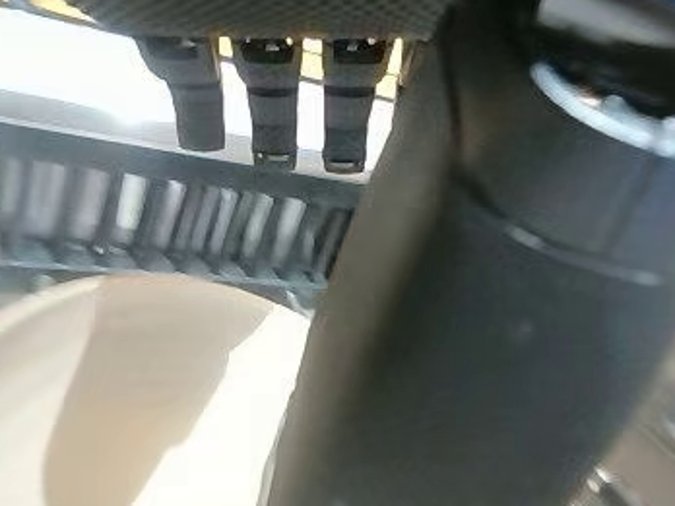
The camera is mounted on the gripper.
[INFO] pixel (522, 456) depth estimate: 2.8 inches.
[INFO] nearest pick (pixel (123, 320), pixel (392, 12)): Pixel (392, 12).
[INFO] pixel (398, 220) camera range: 2.5 inches.
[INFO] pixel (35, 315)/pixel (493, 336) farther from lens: Pixel (35, 315).
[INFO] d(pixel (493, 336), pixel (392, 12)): 1.6 inches.
